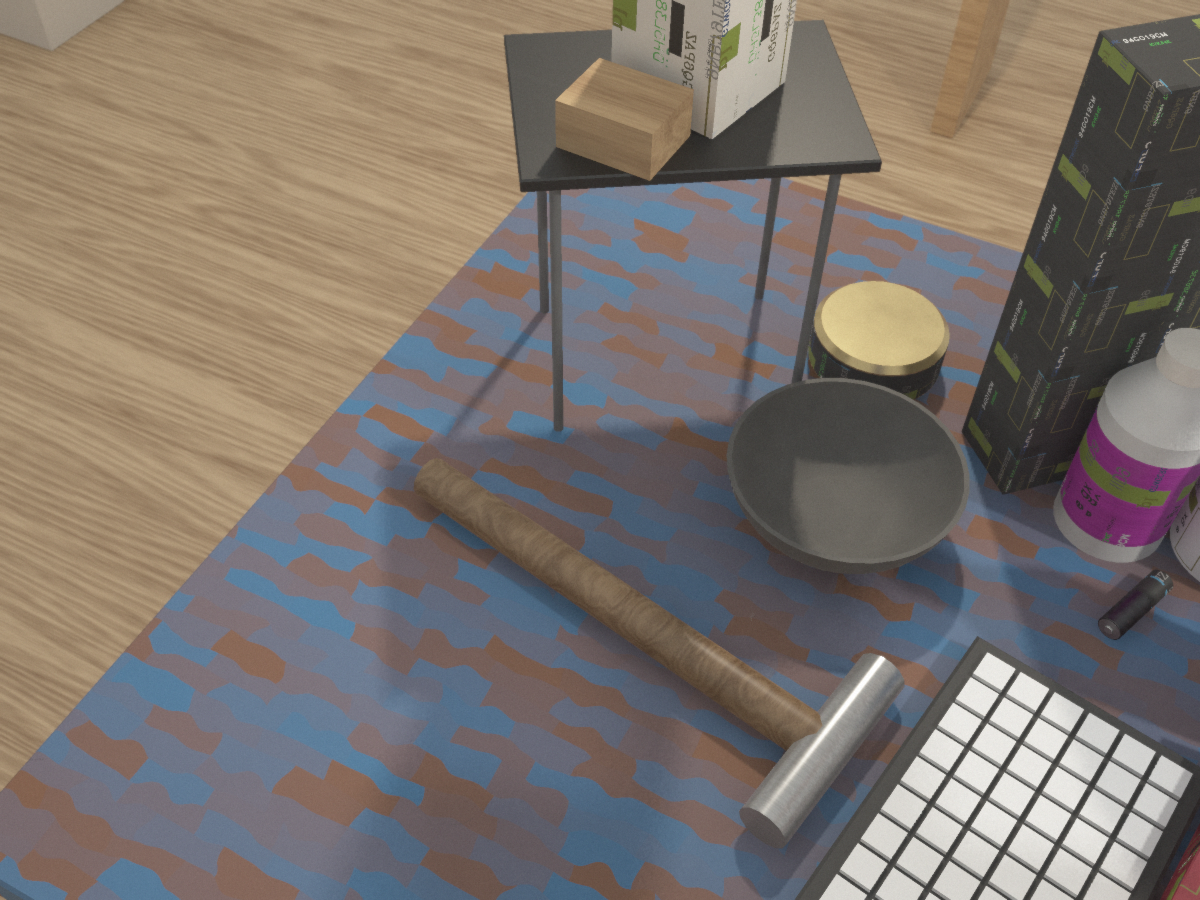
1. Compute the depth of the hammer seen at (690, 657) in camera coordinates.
approximately 26.0 in
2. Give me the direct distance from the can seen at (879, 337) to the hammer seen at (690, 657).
approximately 10.2 in
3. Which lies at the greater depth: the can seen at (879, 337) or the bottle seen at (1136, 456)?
the can
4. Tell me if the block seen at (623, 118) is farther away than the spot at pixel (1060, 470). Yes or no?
no
